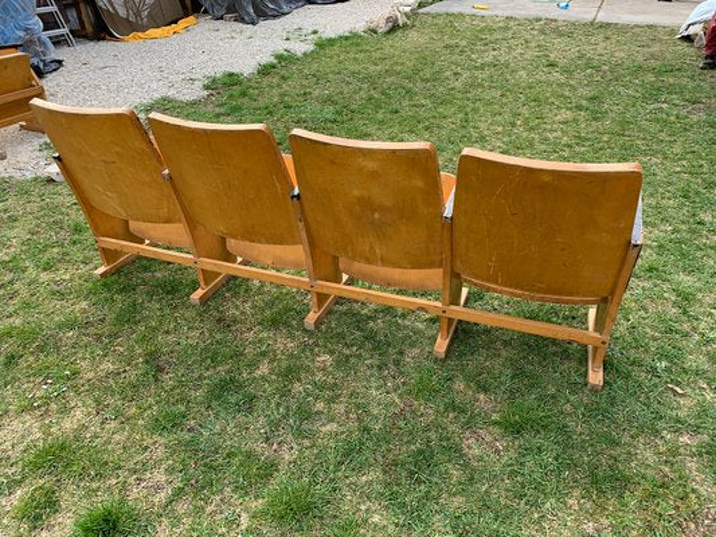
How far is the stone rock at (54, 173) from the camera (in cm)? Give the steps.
Edges: (43, 175), (63, 175)
Actual span ≈ 14.8 cm
Span in pixels = 63 - 43 = 20 px
Focal length ≈ 520 px
Depth = focal length * actual span / span in pixels = 520 * 14.8 / 20 = 384.8 cm
